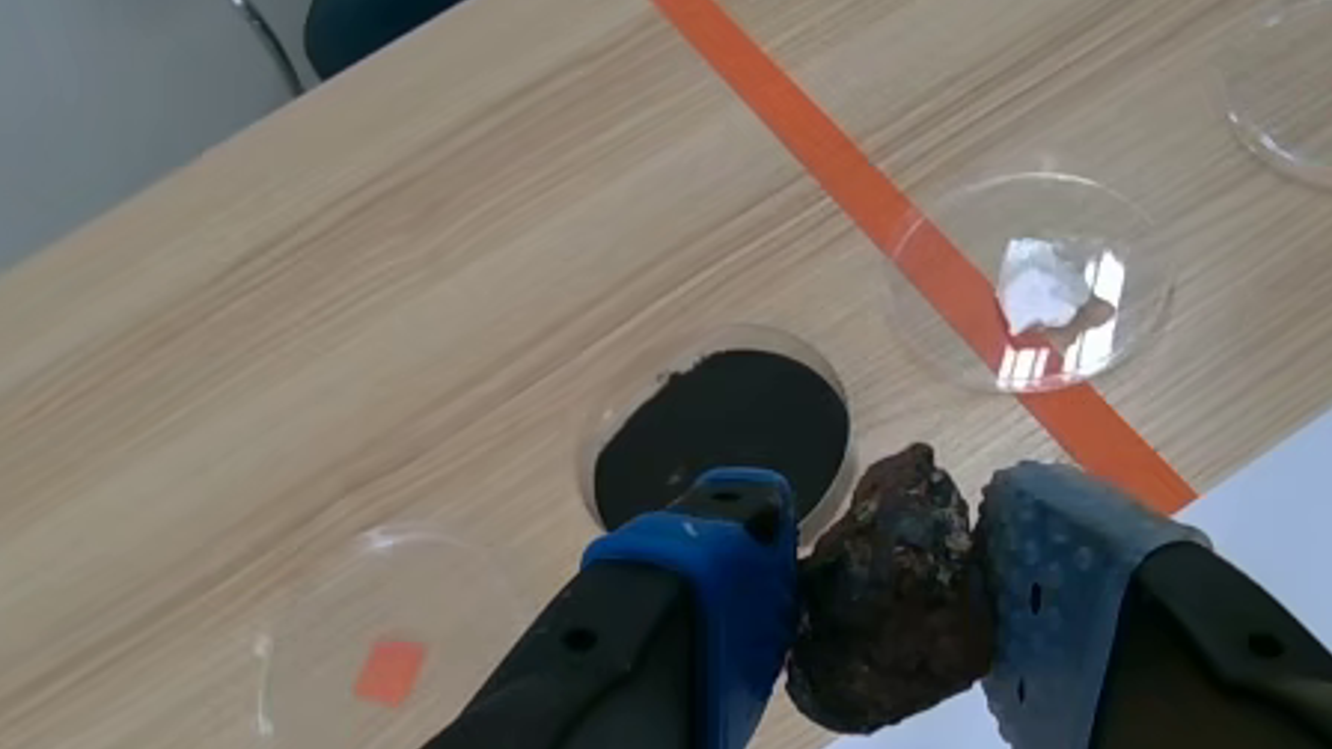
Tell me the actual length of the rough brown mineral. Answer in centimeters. approx. 3.3 centimetres
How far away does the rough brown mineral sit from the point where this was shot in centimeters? approx. 13.9 centimetres
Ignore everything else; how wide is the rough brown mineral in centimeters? approx. 2.3 centimetres
